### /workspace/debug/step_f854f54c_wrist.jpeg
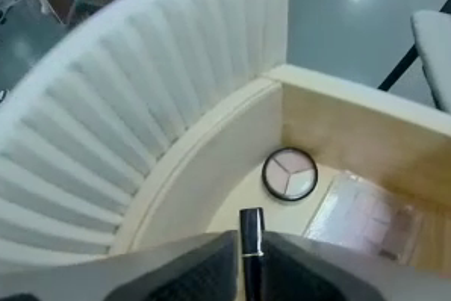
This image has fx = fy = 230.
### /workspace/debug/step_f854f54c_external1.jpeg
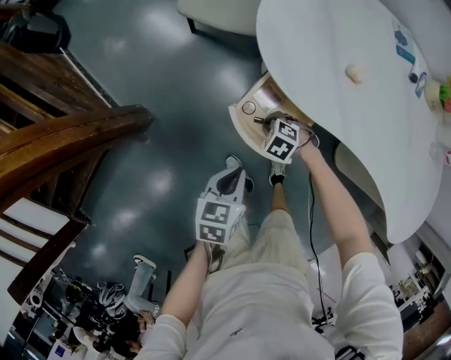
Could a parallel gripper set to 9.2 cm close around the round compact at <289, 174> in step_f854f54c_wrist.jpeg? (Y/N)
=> Y
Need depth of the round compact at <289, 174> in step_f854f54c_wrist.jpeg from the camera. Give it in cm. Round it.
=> 20
